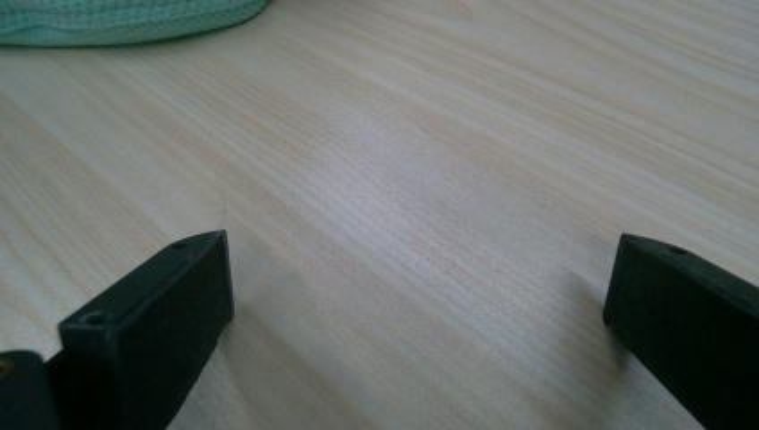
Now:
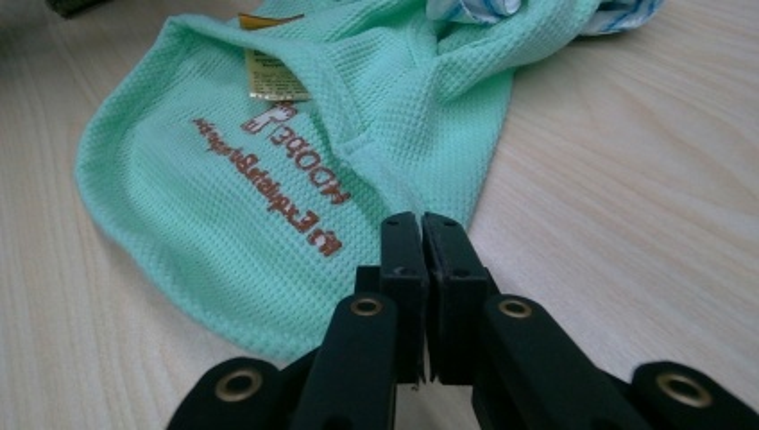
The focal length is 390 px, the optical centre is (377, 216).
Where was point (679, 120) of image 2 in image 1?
out of view
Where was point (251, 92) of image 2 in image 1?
out of view
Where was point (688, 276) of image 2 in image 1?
[416, 66]
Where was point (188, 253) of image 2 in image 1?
out of view
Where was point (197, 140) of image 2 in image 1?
out of view
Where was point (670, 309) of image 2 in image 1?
[400, 89]
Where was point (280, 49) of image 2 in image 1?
out of view
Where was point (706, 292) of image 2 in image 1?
[427, 74]
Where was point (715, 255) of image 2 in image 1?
[436, 49]
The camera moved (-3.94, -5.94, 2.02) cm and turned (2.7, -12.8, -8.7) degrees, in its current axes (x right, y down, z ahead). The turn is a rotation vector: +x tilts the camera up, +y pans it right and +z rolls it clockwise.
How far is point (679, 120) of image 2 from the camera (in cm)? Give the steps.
Match in image 1: out of view, so can't triangulate
Estimated depth ≈ 14.0 cm
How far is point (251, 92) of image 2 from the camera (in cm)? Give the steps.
Match in image 1: out of view, so can't triangulate
Estimated depth ≈ 16.4 cm
